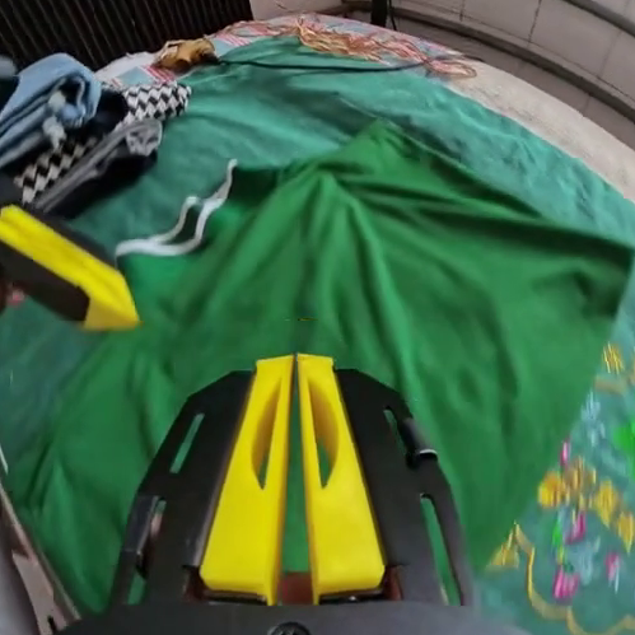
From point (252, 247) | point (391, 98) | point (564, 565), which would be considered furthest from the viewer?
point (391, 98)

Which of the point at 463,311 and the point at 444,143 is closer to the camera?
the point at 463,311

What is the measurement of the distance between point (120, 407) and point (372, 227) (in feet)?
1.295

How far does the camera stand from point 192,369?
38.8cm

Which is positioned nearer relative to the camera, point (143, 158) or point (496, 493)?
point (496, 493)

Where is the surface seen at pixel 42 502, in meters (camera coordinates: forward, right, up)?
(0.313, -0.337, -0.214)

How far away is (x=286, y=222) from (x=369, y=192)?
0.446ft

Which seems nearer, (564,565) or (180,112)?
(564,565)

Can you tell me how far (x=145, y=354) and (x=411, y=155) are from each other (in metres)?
0.514

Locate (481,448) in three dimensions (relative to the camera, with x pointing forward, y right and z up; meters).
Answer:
(0.335, 0.175, -0.131)

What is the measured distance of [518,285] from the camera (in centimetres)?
41.1

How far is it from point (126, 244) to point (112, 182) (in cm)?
23.0

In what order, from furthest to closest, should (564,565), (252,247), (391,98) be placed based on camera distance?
(391,98), (252,247), (564,565)

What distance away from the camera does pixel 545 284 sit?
410 mm

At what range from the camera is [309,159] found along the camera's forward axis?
54.2 cm

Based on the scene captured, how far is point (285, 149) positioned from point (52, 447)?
0.598 metres

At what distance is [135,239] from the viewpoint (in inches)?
20.79

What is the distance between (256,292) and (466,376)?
10.28 inches

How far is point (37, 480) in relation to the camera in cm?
32.5

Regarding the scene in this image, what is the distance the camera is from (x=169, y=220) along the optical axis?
1.785 feet

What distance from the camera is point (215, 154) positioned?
622 millimetres

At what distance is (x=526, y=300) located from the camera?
1.317 feet

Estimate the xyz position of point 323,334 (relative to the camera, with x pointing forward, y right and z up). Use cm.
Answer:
(39.3, 0.7, -1.8)
